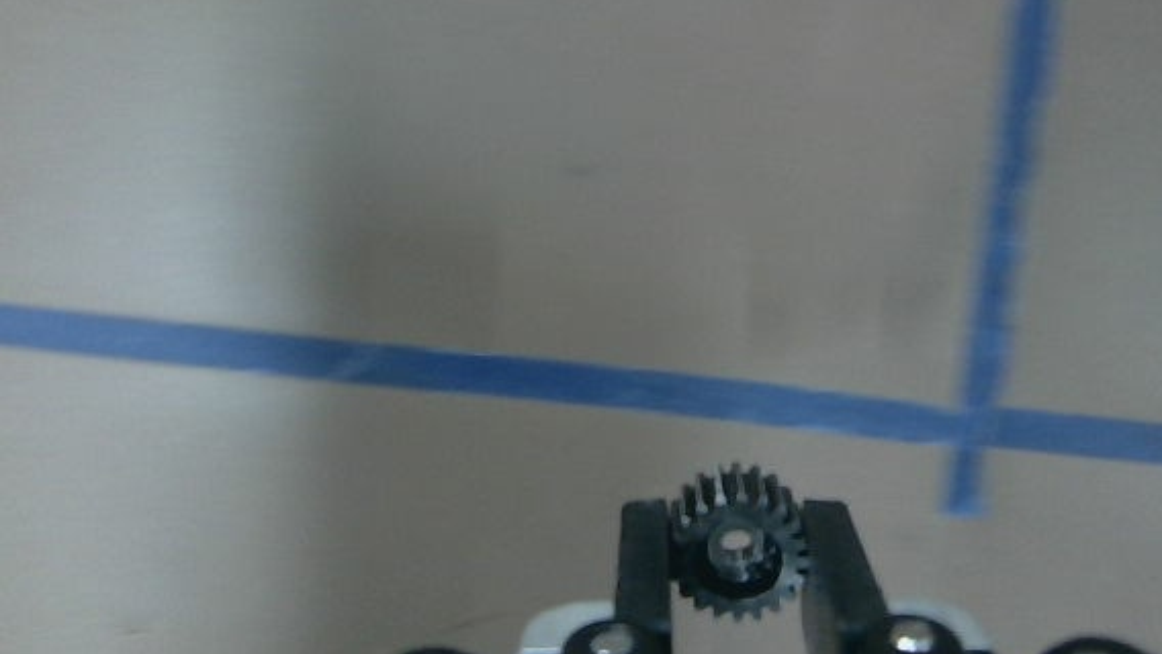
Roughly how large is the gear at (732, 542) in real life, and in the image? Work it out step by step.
Actual span ≈ 1.9 cm
Edges: (676, 551), (802, 533)
Span in the image = √((802 − 676)² + (551 − 533)²) = 127 px
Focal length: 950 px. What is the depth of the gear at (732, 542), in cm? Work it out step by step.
Depth = focal length × actual span ÷ span in the image = 950 × 1.9 ÷ 127 = 14.2 cm
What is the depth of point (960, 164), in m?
0.218
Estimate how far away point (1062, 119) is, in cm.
21.5
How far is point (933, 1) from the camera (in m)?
0.210
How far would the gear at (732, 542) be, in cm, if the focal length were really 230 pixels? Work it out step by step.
Depth = focal length × actual span ÷ span in the image = 230 × 1.9 ÷ 127 = 3.4 cm
